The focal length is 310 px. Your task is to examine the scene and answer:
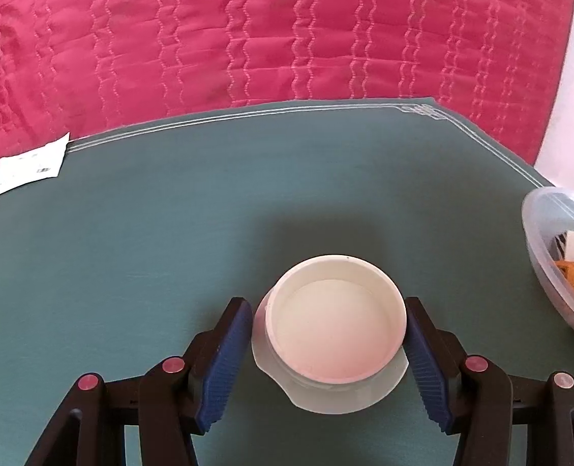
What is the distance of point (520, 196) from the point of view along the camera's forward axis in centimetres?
29.1

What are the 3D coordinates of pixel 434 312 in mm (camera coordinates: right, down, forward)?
(96, 53, 185)

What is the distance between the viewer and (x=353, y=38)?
1.373 feet

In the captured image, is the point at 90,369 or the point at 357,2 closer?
the point at 90,369

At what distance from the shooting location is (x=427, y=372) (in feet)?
0.253

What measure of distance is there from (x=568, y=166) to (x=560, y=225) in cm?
69.4

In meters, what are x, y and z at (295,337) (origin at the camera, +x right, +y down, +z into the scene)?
(0.002, 0.036, 0.103)

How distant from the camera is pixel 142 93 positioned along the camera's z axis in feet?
1.274

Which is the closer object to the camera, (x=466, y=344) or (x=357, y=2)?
(x=466, y=344)

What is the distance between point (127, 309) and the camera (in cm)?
18.5

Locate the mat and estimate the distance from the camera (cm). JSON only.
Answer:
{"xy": [122, 271], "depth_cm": 21.0}

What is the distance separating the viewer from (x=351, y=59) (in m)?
0.440

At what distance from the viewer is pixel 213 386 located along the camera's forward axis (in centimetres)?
7.7

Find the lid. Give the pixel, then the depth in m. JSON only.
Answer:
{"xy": [338, 327], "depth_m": 0.103}

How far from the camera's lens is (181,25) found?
347 millimetres

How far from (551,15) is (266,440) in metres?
0.941

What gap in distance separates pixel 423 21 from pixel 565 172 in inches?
26.46

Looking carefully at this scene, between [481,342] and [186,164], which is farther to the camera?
[186,164]

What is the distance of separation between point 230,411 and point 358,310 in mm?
93
